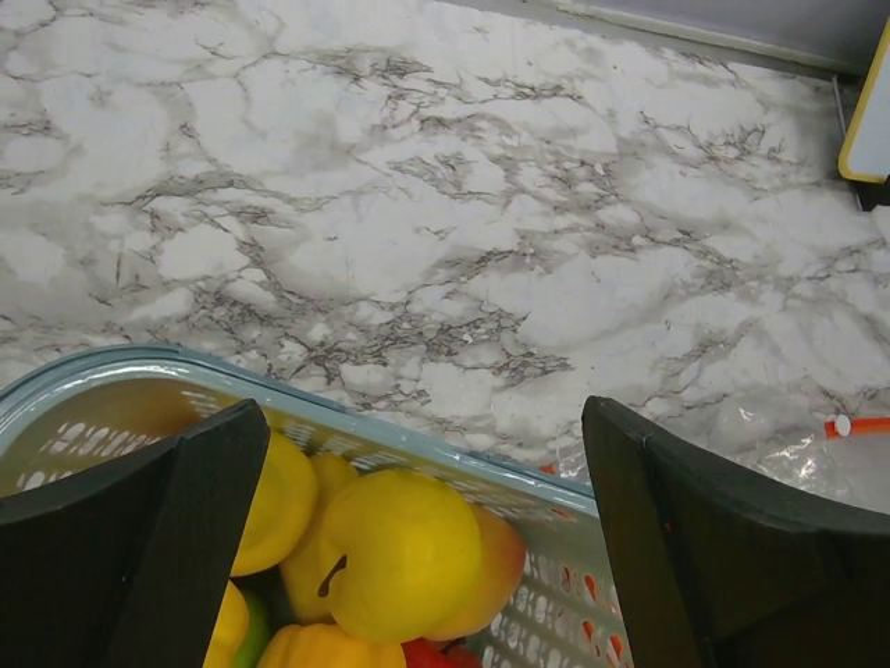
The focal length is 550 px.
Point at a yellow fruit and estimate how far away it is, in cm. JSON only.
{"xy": [399, 543], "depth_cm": 23.7}
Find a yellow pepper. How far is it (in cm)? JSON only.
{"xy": [320, 646], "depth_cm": 25.4}
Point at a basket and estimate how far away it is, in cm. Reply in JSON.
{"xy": [93, 407], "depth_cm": 20.0}
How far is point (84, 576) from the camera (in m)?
0.074
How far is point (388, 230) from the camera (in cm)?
42.3
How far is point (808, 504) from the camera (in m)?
0.076
